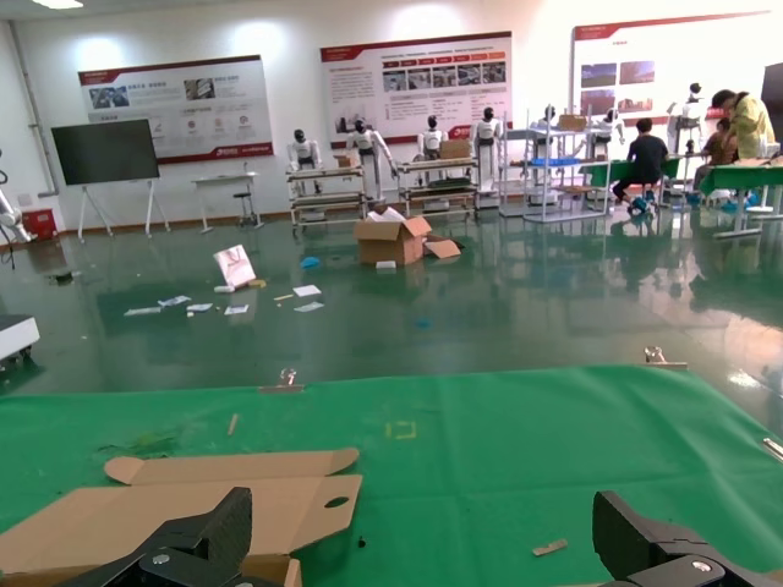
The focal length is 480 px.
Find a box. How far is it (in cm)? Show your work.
Pixel: (384, 241)
Endpoints: (359, 243), (423, 240)
Span in pixels = √((423 − 359)² + (243 − 240)²) = 64 px
Actual span ≈ 58.7 cm
Depth = focal length × actual span ÷ span in pixels = 480 × 58.7 ÷ 64 = 440.2 cm
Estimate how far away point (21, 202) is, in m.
6.364
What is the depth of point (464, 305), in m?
3.547
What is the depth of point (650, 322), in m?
3.121
